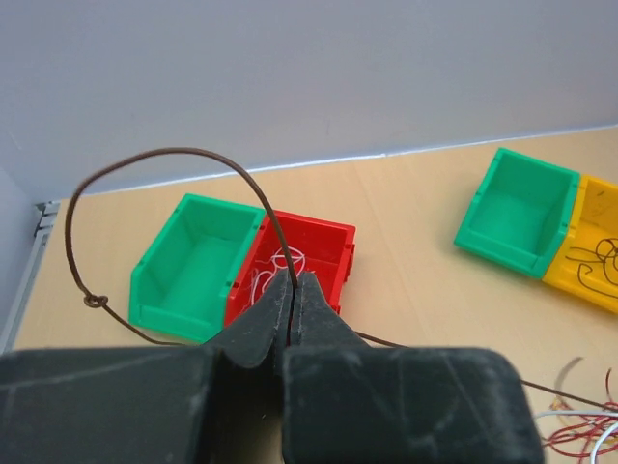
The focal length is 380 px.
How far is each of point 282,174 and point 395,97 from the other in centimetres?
23.0

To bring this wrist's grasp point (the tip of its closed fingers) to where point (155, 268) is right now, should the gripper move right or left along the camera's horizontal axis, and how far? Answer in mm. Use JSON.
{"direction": "left", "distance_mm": 187}

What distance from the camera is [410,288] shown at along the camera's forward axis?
51.5cm

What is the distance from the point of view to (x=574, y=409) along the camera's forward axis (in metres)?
0.414

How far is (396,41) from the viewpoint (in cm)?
55.4

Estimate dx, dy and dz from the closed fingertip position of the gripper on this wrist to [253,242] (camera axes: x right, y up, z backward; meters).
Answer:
(-0.066, 0.010, -0.316)

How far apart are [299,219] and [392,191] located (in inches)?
8.65

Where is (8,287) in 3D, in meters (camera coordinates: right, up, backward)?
(-0.437, -0.072, -0.538)

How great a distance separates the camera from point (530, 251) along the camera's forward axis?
21.58 inches

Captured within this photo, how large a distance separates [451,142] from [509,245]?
0.950 ft

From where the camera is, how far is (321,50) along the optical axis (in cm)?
54.4

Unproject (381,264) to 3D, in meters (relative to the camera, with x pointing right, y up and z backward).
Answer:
(0.100, -0.039, -0.542)

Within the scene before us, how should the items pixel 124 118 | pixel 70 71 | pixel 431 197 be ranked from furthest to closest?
pixel 431 197 > pixel 124 118 > pixel 70 71

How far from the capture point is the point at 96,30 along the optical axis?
470 millimetres

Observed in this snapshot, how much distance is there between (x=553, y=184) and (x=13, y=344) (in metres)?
0.779

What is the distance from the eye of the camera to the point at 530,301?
1.644 feet

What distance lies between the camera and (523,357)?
0.452m

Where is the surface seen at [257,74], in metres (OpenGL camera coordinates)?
(-0.080, 0.238, -0.552)

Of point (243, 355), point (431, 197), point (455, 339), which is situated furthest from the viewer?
point (431, 197)

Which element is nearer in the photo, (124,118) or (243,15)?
(243,15)

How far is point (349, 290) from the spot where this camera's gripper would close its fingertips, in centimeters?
37.3

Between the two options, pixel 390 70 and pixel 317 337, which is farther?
pixel 390 70

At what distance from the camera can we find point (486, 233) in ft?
1.875

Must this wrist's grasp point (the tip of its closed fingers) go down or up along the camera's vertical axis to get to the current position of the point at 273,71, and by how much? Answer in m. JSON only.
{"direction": "up", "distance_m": 0.260}

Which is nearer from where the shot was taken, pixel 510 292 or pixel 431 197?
pixel 510 292

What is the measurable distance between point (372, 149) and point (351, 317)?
1.126 ft

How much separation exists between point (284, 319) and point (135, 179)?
636 millimetres
